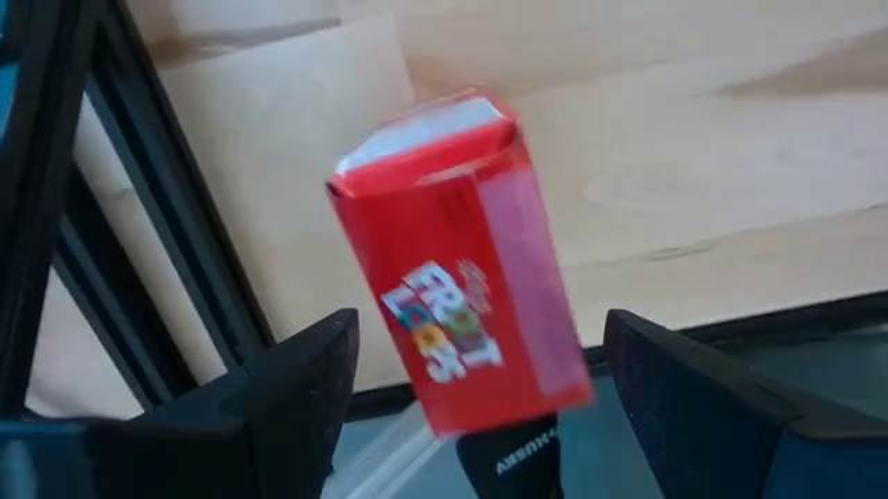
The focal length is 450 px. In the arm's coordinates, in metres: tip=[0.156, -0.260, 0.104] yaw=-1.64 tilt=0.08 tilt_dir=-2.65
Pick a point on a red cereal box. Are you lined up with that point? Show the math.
Red cereal box: at (458, 264)
Where the gripper would land: (488, 331)
Offset right in the image ≈ -0.008 m
Offset up in the image ≈ 0.020 m
Image right, in the arm's axes = (cos(yaw), sin(yaw)) = (cos(-1.64), sin(-1.64)) = (-0.069, -0.998)
Image up, in the arm's axes = (-sin(yaw), cos(yaw)) = (0.998, -0.069)
Move = offset right × image right + offset up × image up = -0.008 × (-0.069, -0.998) + 0.020 × (0.998, -0.069) = (0.021, 0.007) m
Target = tip + move = (0.156, -0.260) + (0.021, 0.007) = (0.177, -0.253) m
Distance to move = √(0.021² + 0.007²) = 0.022 m
Lined up (within 0.02 m)? 0.022 ≥ 0.02, so no
